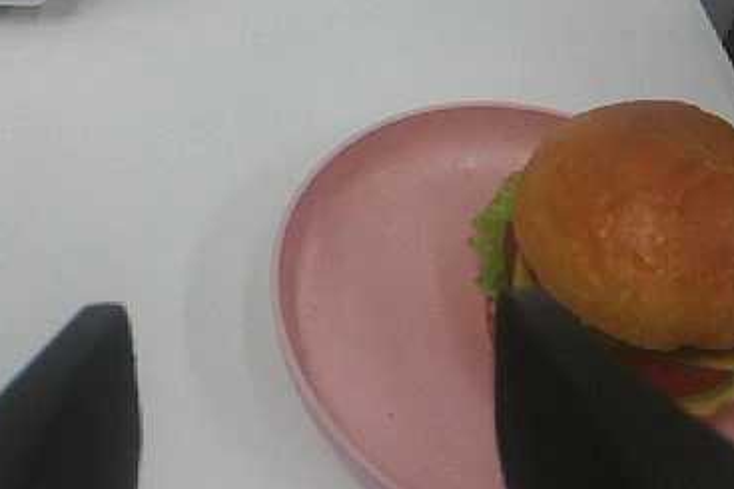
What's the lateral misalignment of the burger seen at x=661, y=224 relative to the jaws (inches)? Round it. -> 5 inches right
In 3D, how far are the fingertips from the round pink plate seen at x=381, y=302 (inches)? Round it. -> approximately 12 inches
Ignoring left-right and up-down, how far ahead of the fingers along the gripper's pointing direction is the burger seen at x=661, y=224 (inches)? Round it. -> approximately 8 inches
